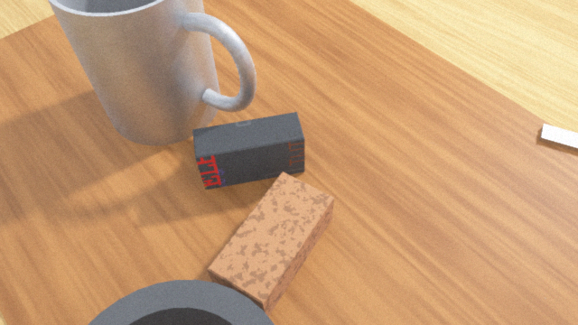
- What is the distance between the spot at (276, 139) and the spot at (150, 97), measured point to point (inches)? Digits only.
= 3.2
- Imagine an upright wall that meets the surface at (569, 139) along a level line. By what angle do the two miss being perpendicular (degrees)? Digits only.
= 1
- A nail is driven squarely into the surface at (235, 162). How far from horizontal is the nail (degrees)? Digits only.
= 0
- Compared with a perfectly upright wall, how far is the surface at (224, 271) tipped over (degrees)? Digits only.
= 89
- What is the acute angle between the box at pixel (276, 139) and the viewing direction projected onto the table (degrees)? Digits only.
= 81
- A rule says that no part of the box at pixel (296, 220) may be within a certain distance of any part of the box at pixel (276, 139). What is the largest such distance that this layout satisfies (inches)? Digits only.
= 0.5
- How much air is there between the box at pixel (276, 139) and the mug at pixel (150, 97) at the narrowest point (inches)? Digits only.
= 0.4
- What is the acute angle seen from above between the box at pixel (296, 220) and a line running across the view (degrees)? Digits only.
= 58
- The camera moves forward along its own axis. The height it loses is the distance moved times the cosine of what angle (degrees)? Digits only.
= 36
